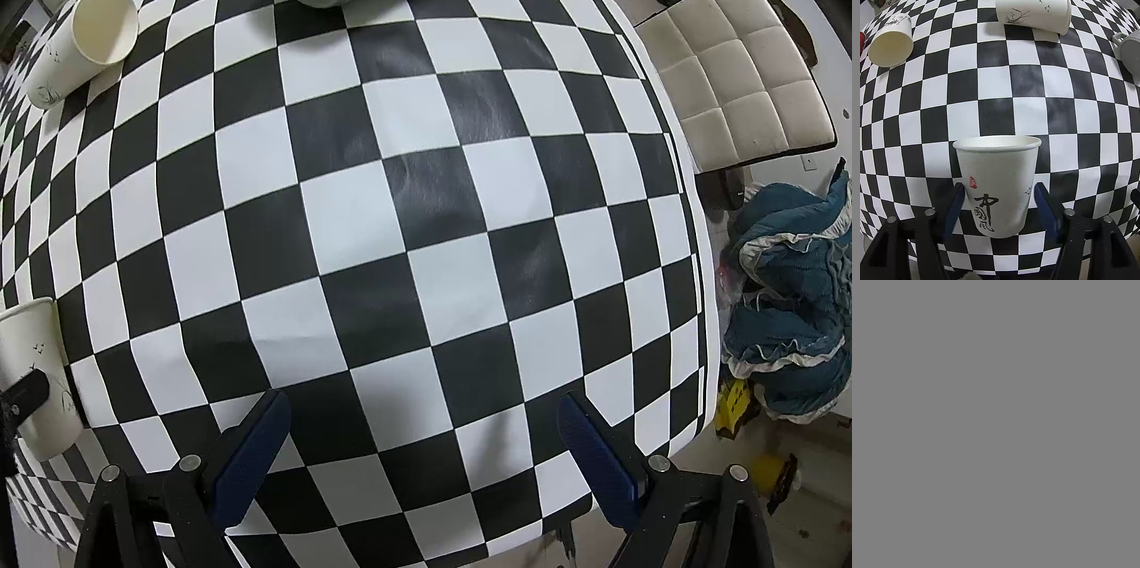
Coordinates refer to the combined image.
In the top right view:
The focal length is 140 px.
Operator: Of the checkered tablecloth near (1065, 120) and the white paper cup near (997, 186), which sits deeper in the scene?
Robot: The checkered tablecloth lies farther out.
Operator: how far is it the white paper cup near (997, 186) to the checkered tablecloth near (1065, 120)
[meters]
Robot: I get 0.104 meters.
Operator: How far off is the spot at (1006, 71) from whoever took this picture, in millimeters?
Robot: Looks like 142 millimeters.
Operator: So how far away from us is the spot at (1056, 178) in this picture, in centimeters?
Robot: The camera is 14.1 centimeters from the spot at (1056, 178).
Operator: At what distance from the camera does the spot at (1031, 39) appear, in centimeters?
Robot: 14.0 centimeters from the camera.
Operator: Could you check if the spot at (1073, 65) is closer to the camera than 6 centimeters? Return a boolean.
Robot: false
